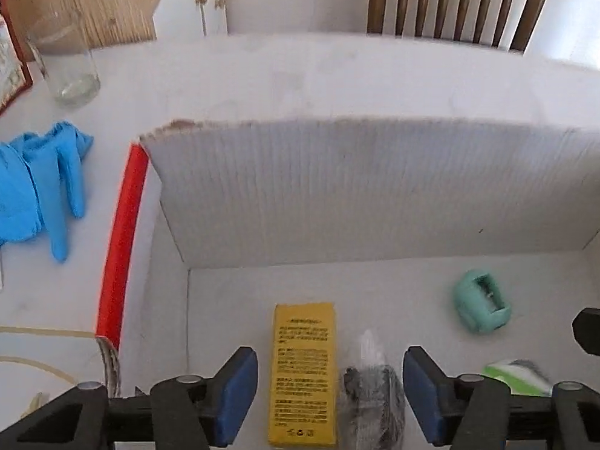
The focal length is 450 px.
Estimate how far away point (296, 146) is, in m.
0.20
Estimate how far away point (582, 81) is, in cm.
41.9
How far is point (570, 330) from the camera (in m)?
0.26
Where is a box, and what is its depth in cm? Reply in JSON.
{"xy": [364, 215], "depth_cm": 24.3}
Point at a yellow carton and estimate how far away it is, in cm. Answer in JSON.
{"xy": [303, 330], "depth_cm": 21.9}
